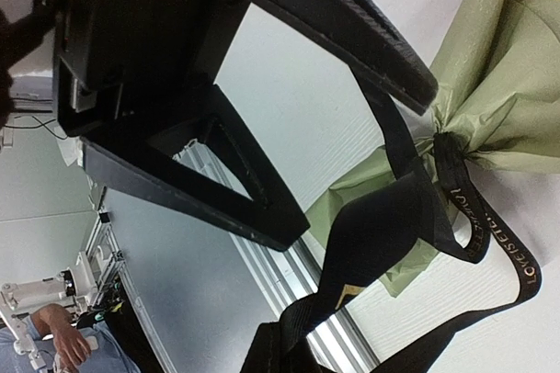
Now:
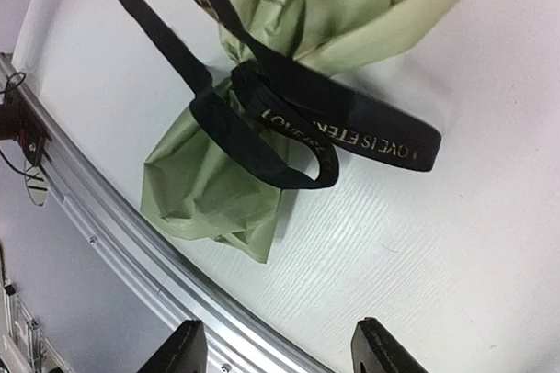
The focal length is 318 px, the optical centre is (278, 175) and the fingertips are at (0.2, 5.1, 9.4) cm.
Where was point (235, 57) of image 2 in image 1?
[439, 123]
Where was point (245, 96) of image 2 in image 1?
[443, 168]
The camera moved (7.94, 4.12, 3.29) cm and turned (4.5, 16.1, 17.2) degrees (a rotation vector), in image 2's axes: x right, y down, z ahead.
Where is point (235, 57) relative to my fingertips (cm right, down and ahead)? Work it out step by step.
Same point in image 1: (439, 123)
Lens distortion: too large to triangulate
Estimated depth: about 23.2 cm
Right of the camera: about -3.3 cm
Down from the camera: about -9.2 cm
From the fingertips = (right, down, depth) - fingertips = (-3.3, -9.2, 23.2) - (0.2, 5.1, 9.4) = (-3.5, -14.3, 13.8) cm
Between the fingers? no
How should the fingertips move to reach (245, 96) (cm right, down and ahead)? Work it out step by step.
Same point in image 1: (443, 168)
Lens distortion: too large to triangulate
Estimated depth: about 21.5 cm
Right of the camera: about -2.3 cm
Down from the camera: about -5.5 cm
From the fingertips = (right, down, depth) - fingertips = (-2.3, -5.5, 21.5) - (0.2, 5.1, 9.4) = (-2.5, -10.6, 12.1) cm
Between the fingers? no
